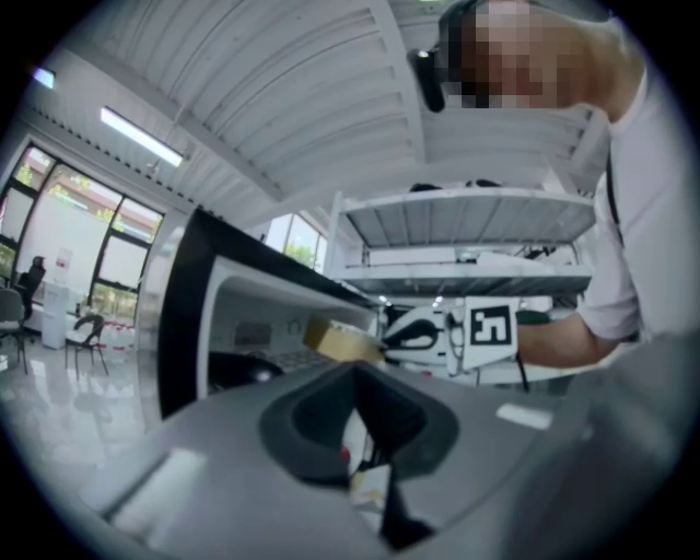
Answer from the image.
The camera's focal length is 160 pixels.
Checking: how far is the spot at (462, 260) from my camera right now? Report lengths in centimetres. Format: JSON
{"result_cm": 552.6}
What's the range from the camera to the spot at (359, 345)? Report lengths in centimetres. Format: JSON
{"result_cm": 19.9}
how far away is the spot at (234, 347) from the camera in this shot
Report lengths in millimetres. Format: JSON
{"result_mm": 266}
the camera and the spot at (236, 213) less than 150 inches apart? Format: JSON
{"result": true}
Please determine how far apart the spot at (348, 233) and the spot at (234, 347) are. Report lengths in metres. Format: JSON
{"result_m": 5.886}
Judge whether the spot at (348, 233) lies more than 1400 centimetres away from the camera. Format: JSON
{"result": false}
